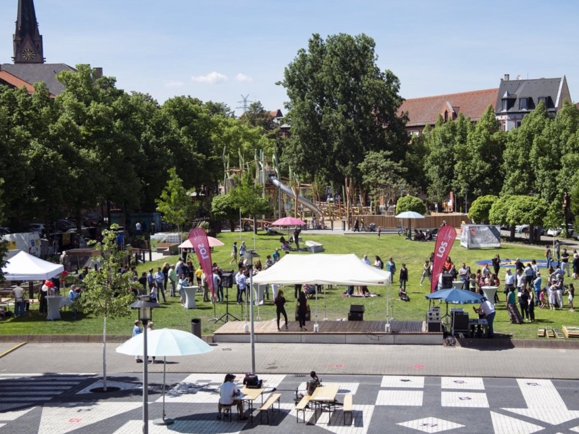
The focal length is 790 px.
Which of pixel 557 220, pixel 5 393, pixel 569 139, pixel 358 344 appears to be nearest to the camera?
pixel 5 393

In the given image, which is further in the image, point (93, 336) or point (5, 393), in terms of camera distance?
point (93, 336)

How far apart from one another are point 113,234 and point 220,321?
7620 mm

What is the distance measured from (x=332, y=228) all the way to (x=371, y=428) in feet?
154

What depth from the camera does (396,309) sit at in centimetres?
3111

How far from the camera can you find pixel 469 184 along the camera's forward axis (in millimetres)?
77610

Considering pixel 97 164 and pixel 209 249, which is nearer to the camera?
pixel 209 249

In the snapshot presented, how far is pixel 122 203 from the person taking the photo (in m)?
64.6

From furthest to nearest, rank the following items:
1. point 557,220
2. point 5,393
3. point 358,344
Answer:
point 557,220
point 358,344
point 5,393

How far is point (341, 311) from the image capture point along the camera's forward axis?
102 ft

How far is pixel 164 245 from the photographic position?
50.2 m

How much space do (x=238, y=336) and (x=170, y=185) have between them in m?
31.2

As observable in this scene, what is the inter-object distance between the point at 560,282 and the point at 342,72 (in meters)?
51.9

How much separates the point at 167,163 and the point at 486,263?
38.0m

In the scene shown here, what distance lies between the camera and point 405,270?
3444 cm

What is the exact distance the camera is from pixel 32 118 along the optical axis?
53.7m

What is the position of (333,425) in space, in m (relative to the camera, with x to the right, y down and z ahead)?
(1.01, 4.82, 18.24)

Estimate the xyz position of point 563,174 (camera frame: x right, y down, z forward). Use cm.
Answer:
(2260, -348, 6426)

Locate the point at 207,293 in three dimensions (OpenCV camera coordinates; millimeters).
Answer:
(-3503, 3307, 34248)

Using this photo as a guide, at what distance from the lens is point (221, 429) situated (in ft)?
59.3

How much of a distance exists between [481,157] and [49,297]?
54872 mm

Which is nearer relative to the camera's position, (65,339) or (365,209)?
(65,339)

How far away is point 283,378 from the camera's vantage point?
22498 millimetres
